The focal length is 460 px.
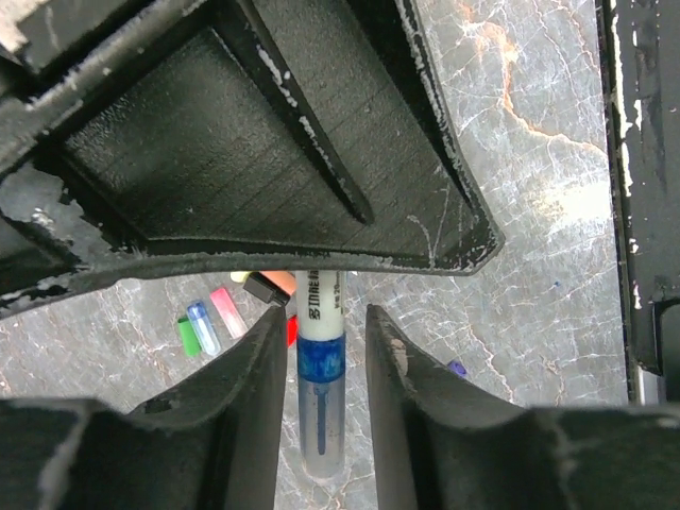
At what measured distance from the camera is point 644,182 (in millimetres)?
257

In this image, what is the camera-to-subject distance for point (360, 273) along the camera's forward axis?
31.7cm

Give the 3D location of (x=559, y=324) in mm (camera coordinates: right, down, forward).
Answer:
(138, 44, 292)

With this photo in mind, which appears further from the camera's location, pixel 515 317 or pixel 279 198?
pixel 515 317

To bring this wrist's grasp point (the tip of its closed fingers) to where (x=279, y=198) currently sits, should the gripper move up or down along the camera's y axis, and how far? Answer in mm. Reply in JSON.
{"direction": "up", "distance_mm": 29}

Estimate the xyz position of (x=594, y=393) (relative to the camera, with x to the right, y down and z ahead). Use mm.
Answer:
(165, 90, 299)

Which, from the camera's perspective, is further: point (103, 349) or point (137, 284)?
point (103, 349)

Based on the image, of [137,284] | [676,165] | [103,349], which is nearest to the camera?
[676,165]

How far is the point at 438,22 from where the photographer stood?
26.1cm

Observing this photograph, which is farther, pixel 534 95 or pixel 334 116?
pixel 534 95

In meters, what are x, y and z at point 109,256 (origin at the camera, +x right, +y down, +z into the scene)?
(-0.033, 0.000, 0.065)

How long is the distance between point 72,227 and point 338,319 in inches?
2.34

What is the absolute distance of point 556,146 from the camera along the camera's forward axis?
0.864ft

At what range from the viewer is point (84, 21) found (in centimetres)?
5.2

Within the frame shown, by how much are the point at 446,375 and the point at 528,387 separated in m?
0.252

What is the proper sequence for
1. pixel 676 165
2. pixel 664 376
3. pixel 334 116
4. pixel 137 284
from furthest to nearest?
pixel 137 284 > pixel 664 376 > pixel 676 165 > pixel 334 116

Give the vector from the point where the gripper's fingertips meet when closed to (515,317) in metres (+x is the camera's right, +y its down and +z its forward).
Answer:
(0.118, 0.021, 0.148)

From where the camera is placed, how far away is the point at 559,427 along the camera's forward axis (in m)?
0.034

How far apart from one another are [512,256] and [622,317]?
75 mm

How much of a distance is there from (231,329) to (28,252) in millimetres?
296

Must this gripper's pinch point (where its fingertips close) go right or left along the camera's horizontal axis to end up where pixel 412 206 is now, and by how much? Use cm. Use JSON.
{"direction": "right", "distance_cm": 2.0}

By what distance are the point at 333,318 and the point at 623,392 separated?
273mm

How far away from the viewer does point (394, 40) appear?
79 mm

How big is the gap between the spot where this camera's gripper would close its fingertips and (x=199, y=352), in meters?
0.252

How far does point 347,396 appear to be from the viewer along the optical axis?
13.72 inches

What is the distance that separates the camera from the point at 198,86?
0.235ft
